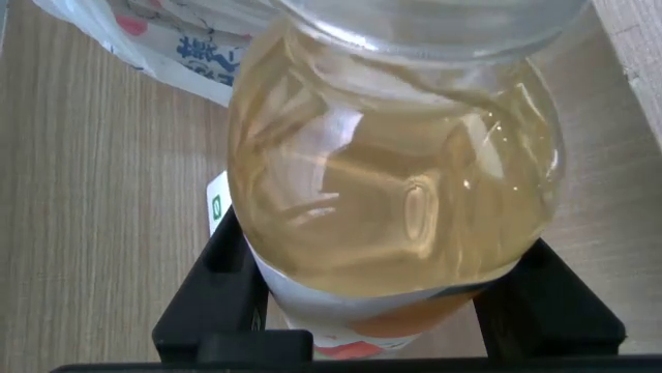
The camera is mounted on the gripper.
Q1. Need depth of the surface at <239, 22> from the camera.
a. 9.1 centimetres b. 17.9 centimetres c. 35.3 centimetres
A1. c

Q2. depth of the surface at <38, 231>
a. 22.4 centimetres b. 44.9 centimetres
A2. a

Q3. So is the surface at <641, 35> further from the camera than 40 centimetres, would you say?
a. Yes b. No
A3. b

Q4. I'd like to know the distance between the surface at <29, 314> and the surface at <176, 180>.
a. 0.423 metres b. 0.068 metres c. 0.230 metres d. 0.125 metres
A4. d

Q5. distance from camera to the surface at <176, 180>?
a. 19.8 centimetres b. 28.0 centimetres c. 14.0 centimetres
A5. b

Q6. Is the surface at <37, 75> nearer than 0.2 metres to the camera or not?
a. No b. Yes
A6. a

